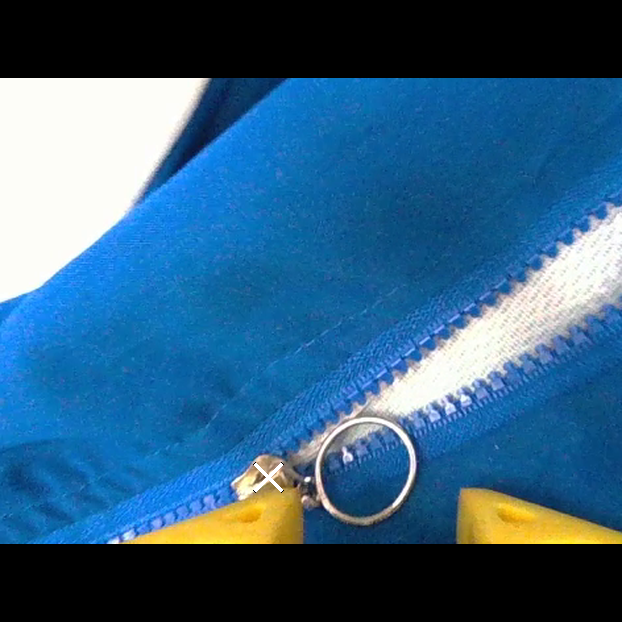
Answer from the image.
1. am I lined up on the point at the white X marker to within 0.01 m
No.
